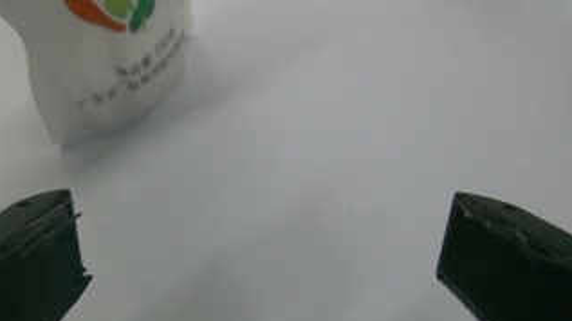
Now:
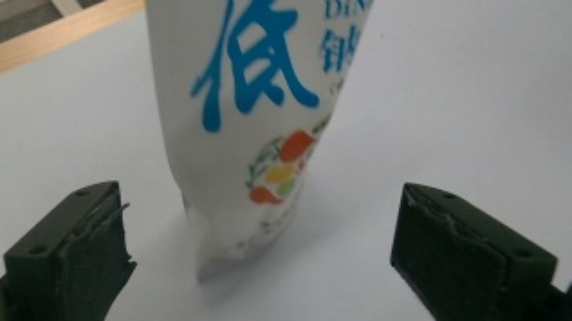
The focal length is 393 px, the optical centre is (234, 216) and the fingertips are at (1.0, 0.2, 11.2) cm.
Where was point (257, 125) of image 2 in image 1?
out of view
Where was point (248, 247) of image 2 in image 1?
[113, 107]
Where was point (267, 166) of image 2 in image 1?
out of view
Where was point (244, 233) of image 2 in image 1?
[97, 81]
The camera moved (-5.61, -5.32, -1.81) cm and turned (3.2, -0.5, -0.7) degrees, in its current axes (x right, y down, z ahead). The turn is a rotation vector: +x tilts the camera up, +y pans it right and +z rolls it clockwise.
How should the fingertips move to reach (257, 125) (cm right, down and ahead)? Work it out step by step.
In image 1: out of view, so can't triangulate
Depth by eye ≈ 11.9 cm
Right of the camera = (x − centre x) × depth ÷ focal length = (257 − 234) × 11.9 ÷ 393 = 0.7 cm
Down from the camera = (y − centre y) × depth ÷ focal length = (125 − 216) × 11.9 ÷ 393 = -2.8 cm
From the fingertips = (right, down, depth) − fingertips = (0.7, -2.8, 11.9) − (1.0, 0.2, 11.2) = (-0.3, -3.0, 0.7) cm
Between the fingers? no
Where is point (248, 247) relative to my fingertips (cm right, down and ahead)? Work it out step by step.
In image 1: (113, 107)
Lens distortion: small
Corrected for the turn = (113, 107) rotated by (-3.2, 0.5, 0.7) degrees = (120, 129)
Shift in x = 120 − 248 = -128 px
Pixels from centre = 120 − 234 = -114 px
Depth = (focal length × move right − pixels from centre × move ahead) ÷ shift = (393 × (-5.61) − (-114) × (-1.81)) ÷ (-128) = (-2204.73 − 206.34) ÷ (-128) = -2411.07 ÷ (-128) = 18.8 cm
Right of the camera = (x − centre x) × depth ÷ focal length = (248 − 234) × 18.8 ÷ 393 = 0.7 cm
Down from the camera = (y − centre y) × depth ÷ focal length = (247 − 216) × 18.8 ÷ 393 = 1.5 cm
From the fingertips = (right, down, depth) − fingertips = (0.7, 1.5, 18.8) − (1.0, 0.2, 11.2) = (-0.3, 1.3, 7.6) cm
Between the fingers? no
